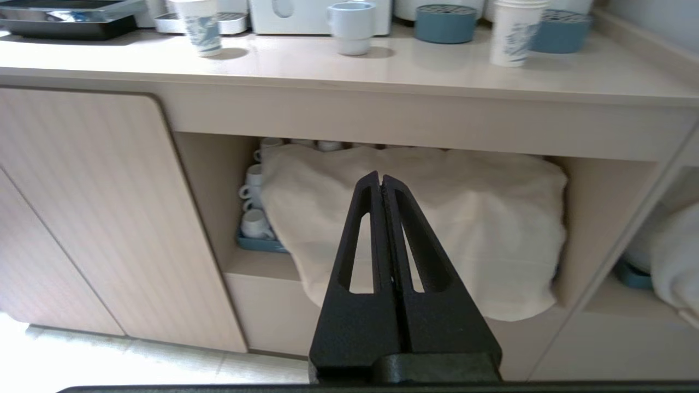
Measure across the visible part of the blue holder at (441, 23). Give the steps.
Actual span ≈ 11.4 cm
Endpoints: (415, 22), (475, 25)
Span in pixels = √((475 - 415)² + (25 - 22)²) = 60 px
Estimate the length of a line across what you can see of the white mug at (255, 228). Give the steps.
Actual span ≈ 7.7 cm
Endpoints: (247, 212), (261, 239)
Span in pixels = √((261 - 247)² + (239 - 212)²) = 30 px
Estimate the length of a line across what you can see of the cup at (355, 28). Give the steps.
Actual span ≈ 7.4 cm
Endpoints: (330, 28), (374, 28)
Span in pixels = 374 - 330 = 44 px
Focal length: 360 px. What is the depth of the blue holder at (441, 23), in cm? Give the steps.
Distance = focal length · actual span / span in pixels = 360 · 11.4 / 60 = 68.4 cm
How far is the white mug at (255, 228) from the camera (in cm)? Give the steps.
Distance = focal length · actual span / span in pixels = 360 · 7.7 / 30 = 92.4 cm
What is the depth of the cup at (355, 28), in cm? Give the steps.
Distance = focal length · actual span / span in pixels = 360 · 7.4 / 44 = 60.5 cm
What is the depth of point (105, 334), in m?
1.183
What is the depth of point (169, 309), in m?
0.994
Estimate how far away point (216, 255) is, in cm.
83.2
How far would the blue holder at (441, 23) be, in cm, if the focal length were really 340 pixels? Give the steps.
Distance = focal length · actual span / span in pixels = 340 · 11.4 / 60 = 64.6 cm
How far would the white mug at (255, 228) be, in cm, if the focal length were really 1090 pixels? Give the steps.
Distance = focal length · actual span / span in pixels = 1090 · 7.7 / 30 = 279.8 cm
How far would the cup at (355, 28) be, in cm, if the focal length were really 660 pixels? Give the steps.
Distance = focal length · actual span / span in pixels = 660 · 7.4 / 44 = 111.0 cm
